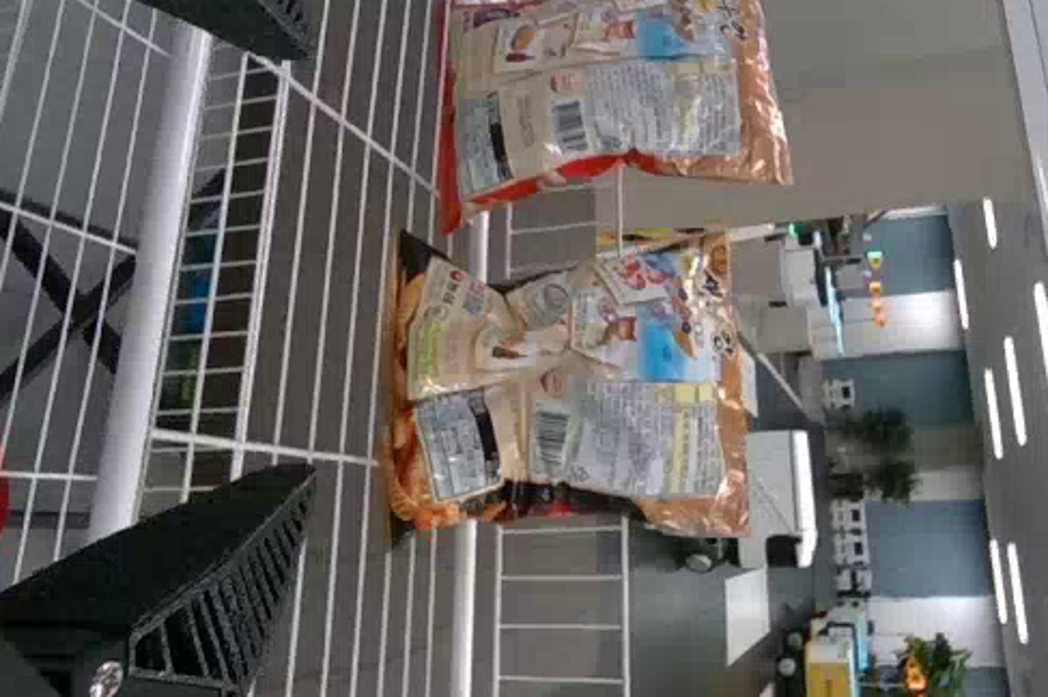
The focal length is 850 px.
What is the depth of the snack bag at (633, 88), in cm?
51.5
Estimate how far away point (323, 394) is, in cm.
40.3
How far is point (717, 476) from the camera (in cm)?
43.9
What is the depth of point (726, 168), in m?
0.488
